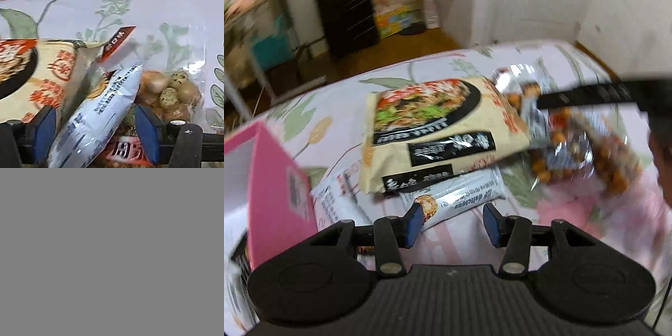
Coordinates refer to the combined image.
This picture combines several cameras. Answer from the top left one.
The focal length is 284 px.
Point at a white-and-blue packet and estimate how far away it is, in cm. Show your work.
Position in the image: (98, 114)
Endpoints: (74, 112), (109, 139)
Size in pixels = √((109 − 74)² + (139 − 112)²) = 44 px
Real size ≈ 2.8 cm
Distance = focal length × real size / size in pixels = 284 × 2.8 / 44 = 18.1 cm
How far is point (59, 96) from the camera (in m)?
0.206
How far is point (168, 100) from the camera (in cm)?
19.1
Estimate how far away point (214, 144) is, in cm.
8.5
